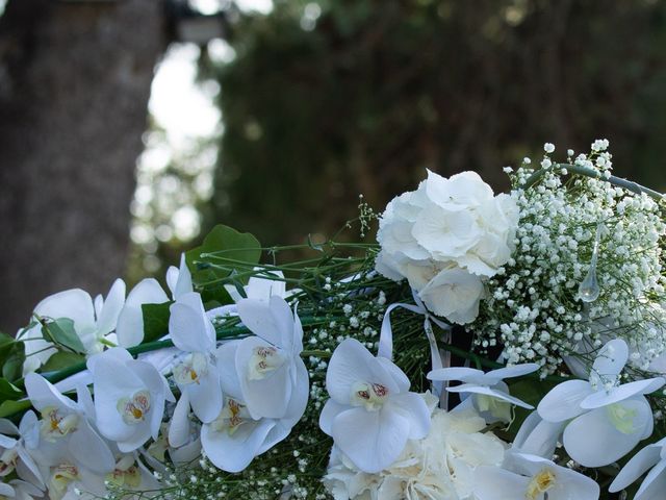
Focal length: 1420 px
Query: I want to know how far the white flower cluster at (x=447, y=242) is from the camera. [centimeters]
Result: 96 cm
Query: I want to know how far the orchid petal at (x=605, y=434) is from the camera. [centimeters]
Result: 92 cm
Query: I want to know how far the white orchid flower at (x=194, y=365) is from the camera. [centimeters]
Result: 102 cm
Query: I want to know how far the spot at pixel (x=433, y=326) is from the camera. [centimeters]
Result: 100 cm
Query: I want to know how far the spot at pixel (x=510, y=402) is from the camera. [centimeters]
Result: 95 cm
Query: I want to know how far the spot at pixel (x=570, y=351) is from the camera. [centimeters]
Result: 97 cm
